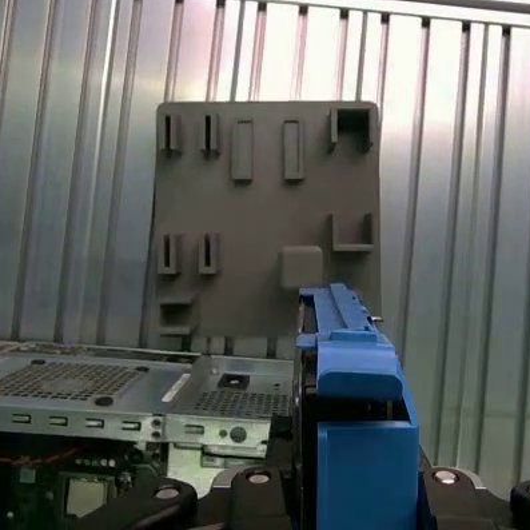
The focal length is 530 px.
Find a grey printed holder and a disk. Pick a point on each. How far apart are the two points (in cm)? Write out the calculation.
Grey printed holder: at (263, 223), depth: about 48.6 cm
Disk: at (353, 423), depth: about 10.8 cm
Gap across the image: about 6.3 cm
Depth gap = 48.6 - 10.8 = 37.8 cm
Straight-line distance = sqrt(gap across the image^2 + depth gap^2) = sqrt(6.3^2 + 37.8^2) = 38.3 cm
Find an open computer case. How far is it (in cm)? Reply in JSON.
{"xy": [84, 391], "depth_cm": 34.9}
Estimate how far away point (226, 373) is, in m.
0.464
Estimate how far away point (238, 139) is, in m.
0.482
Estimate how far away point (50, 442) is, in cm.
32.1
